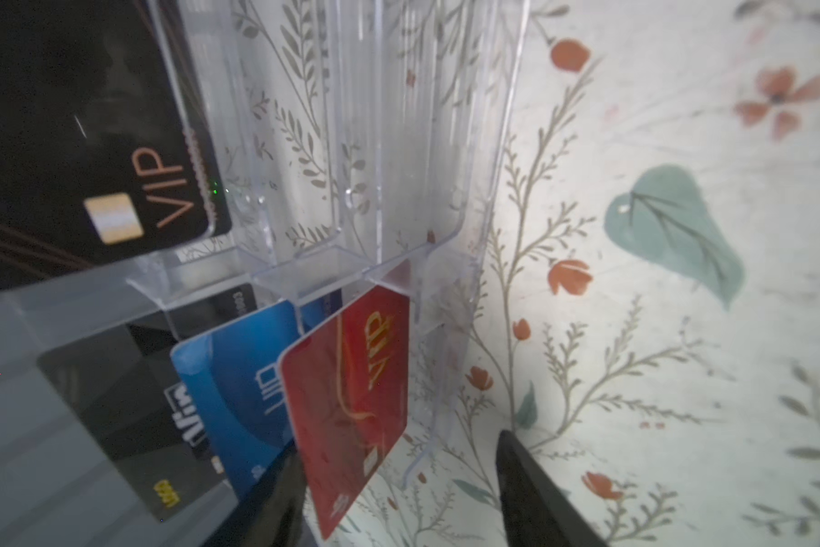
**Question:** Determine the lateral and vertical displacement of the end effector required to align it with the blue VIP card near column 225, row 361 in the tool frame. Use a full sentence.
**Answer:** The sideways and vertical offset from the gripper's axis to the blue VIP card near column 225, row 361 is 5.1 cm left and 2.6 cm up.

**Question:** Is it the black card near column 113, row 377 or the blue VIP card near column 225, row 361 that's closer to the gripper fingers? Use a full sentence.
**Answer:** Weighing the black card near column 113, row 377 against the blue VIP card near column 225, row 361, the one closer to the hand is the blue VIP card.

